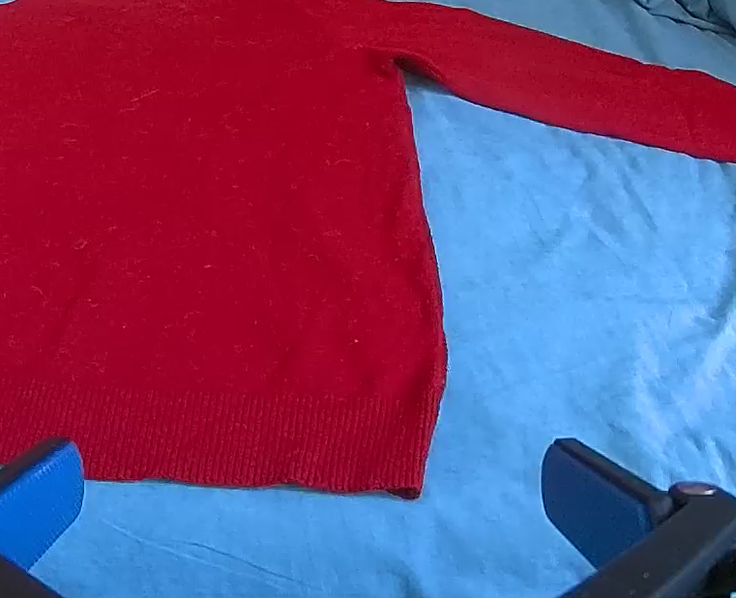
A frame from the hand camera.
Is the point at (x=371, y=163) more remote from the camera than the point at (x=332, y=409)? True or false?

true

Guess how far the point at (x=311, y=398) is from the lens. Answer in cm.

23.5

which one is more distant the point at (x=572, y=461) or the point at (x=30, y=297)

point at (x=30, y=297)

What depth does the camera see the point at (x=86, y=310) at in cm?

25.1

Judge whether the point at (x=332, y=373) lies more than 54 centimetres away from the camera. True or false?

false

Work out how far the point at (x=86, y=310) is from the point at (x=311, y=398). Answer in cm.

9.1

